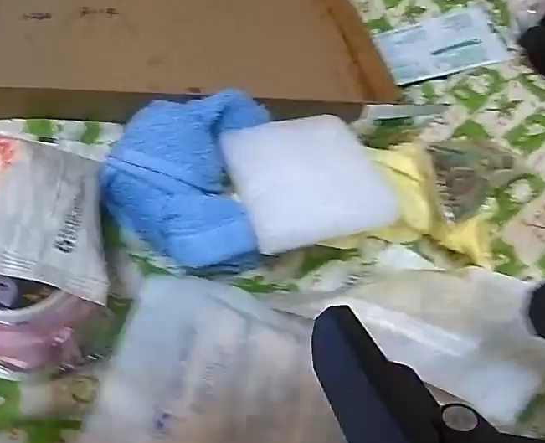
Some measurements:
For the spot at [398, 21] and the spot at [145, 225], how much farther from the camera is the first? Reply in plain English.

That's about 21.7 cm.

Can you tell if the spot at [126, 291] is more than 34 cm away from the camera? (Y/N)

N

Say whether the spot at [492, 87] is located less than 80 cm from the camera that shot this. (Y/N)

Y

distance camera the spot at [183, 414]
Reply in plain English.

The depth is 17.9 cm.

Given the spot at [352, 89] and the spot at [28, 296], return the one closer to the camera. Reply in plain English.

The spot at [28, 296] sits closer.

